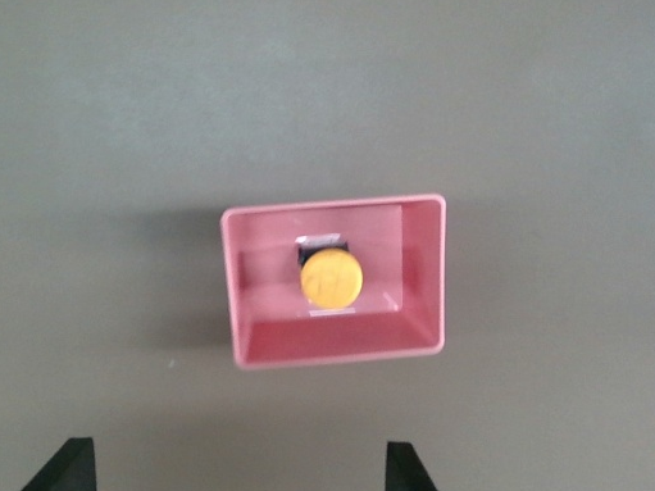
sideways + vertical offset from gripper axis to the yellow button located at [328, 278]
right 1.8 in / up 1.5 in

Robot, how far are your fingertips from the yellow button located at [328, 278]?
6.5 in

